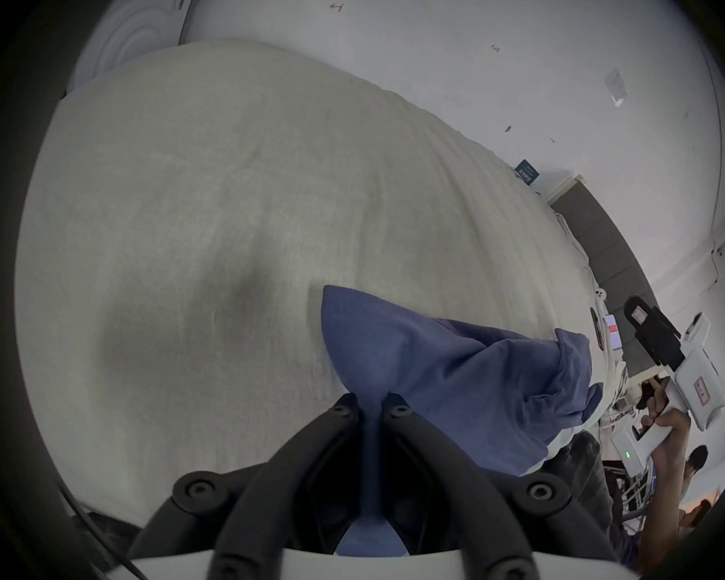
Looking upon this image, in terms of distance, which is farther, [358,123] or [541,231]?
[541,231]

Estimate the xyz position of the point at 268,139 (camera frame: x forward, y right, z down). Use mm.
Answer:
(203, -100, -159)

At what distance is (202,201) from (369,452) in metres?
0.188

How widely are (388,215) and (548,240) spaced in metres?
0.672

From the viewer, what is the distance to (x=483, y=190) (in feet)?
1.439

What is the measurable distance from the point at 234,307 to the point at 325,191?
13.3 centimetres

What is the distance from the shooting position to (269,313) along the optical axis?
13.1 cm

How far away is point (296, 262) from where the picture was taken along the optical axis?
155 millimetres

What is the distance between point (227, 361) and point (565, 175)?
5.866 ft

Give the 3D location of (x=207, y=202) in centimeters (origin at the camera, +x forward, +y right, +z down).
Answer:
(14.2, -11.4, -6.4)

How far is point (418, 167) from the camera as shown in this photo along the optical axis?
0.323 m

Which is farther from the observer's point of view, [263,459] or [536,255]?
[536,255]

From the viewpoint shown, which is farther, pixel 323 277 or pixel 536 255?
pixel 536 255

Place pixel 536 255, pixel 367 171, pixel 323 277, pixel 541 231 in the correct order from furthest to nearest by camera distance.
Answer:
1. pixel 541 231
2. pixel 536 255
3. pixel 367 171
4. pixel 323 277

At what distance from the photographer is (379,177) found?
25.4cm

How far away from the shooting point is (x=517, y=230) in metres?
0.436

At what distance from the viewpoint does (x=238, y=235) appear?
0.143 metres

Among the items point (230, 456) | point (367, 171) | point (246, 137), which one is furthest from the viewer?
point (367, 171)

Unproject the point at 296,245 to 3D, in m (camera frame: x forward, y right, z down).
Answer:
(0.161, -0.047, -0.031)

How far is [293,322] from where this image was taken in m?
0.136

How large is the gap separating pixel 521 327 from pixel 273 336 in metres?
0.291

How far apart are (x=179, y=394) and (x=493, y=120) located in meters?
1.365

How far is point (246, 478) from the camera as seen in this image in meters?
0.049
